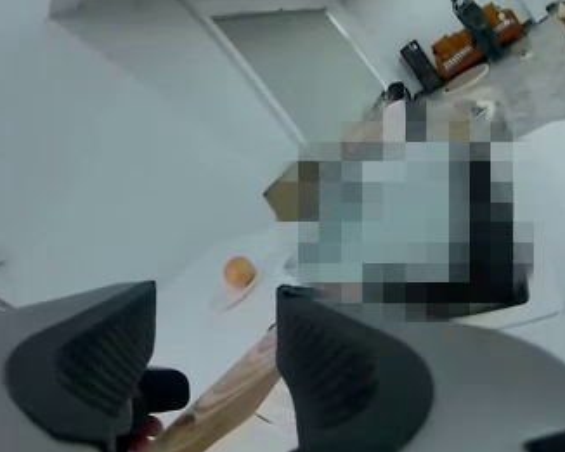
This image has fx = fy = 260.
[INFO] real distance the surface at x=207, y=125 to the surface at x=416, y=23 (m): 5.31
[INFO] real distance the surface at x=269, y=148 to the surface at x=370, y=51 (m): 4.42
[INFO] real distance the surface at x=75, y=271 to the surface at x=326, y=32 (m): 4.84
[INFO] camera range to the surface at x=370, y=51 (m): 4.53
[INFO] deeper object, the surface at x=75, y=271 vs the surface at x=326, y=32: surface at x=326, y=32
